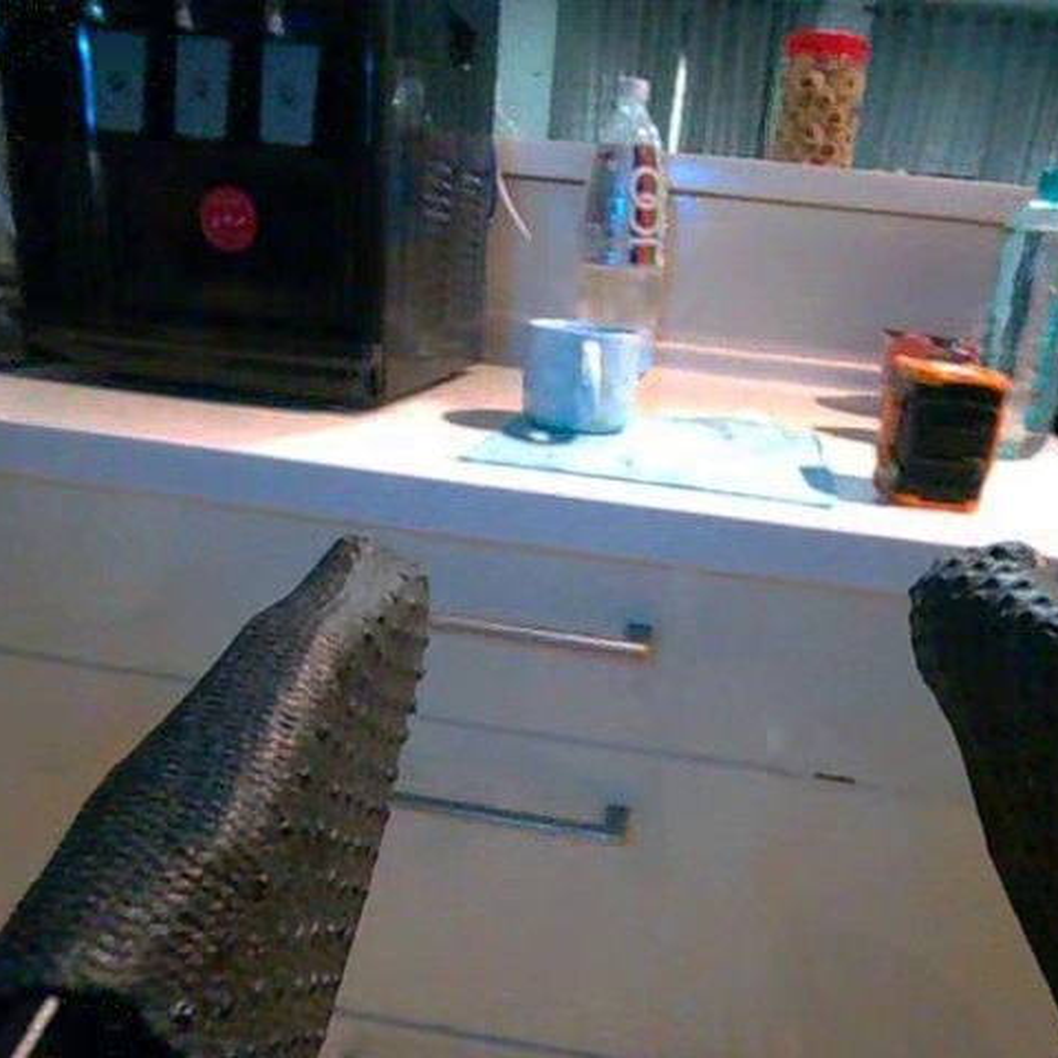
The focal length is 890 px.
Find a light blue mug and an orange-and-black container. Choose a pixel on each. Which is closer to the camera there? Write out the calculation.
Light blue mug: pixel (580, 378), depth: about 59.5 cm
Orange-and-black container: pixel (942, 433), depth: about 50.0 cm
Comparison: 50.0 < 59.5
Answer: orange-and-black container
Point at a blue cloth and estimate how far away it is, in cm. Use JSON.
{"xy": [671, 455], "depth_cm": 57.3}
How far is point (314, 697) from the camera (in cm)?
7.2
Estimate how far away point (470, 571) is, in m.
0.488
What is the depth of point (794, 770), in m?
0.498
